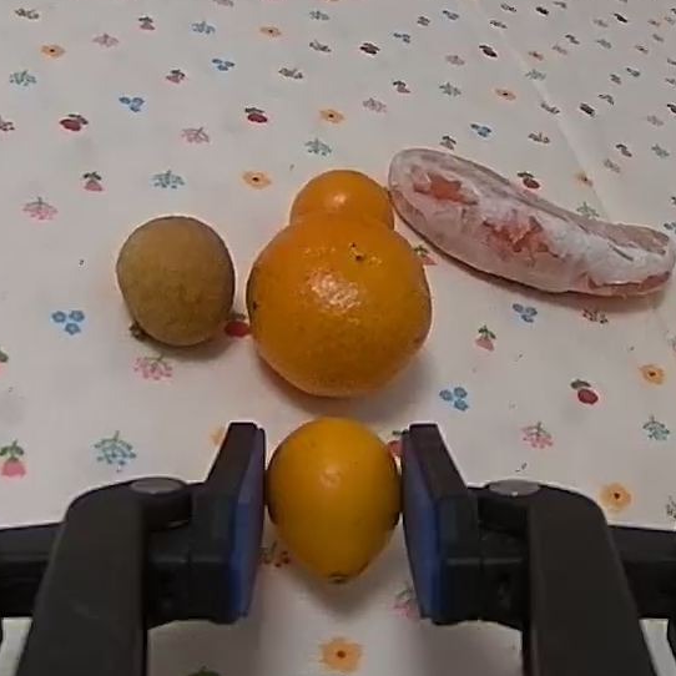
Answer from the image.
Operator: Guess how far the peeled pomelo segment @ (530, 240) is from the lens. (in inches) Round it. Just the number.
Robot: 9
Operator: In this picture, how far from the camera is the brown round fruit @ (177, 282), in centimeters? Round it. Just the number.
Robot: 19
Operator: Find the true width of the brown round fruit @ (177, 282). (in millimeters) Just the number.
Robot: 25
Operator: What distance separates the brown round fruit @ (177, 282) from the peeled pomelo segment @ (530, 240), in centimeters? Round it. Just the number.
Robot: 10
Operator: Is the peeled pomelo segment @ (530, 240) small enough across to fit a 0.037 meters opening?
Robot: yes
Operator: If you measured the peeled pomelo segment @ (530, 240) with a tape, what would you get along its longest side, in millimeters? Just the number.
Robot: 84
